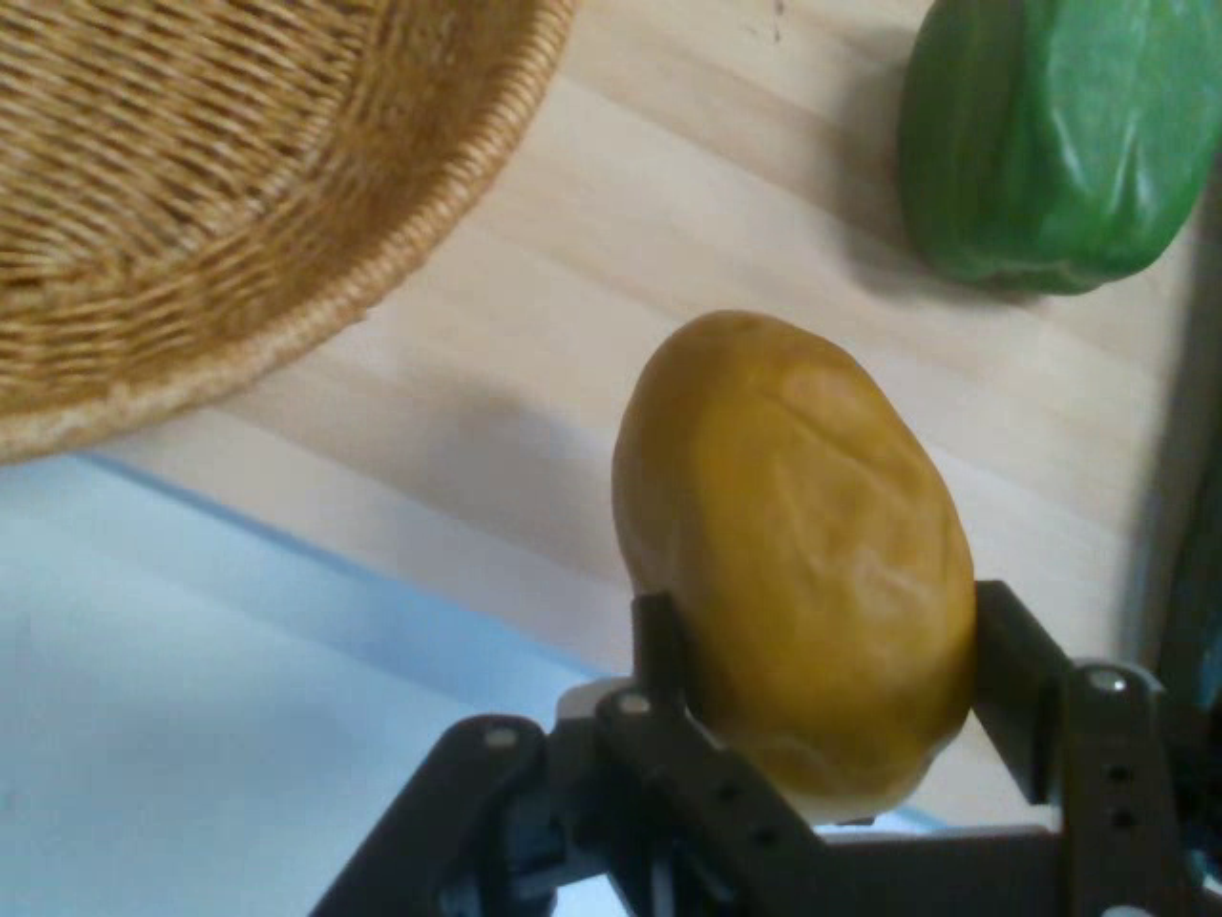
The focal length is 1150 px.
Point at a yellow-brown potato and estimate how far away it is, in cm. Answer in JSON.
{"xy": [783, 505], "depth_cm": 16.1}
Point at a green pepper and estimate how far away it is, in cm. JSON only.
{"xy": [1062, 119], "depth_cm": 27.7}
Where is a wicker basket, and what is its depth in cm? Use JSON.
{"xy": [231, 170], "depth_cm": 28.7}
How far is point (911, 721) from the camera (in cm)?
15.8
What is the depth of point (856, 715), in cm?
15.6
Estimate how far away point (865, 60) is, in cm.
34.3
